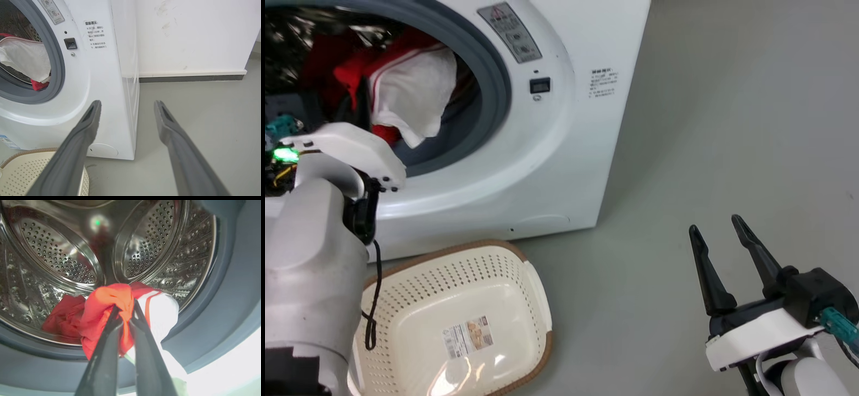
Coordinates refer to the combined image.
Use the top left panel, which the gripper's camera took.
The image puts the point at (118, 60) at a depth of 27 centimeters.
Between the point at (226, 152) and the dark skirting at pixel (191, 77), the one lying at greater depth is the dark skirting at pixel (191, 77).
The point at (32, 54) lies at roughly 33 centimeters from the camera.
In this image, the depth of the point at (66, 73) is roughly 32 centimeters.
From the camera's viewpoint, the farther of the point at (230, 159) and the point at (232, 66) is the point at (232, 66).
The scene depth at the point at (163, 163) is 54 centimeters.
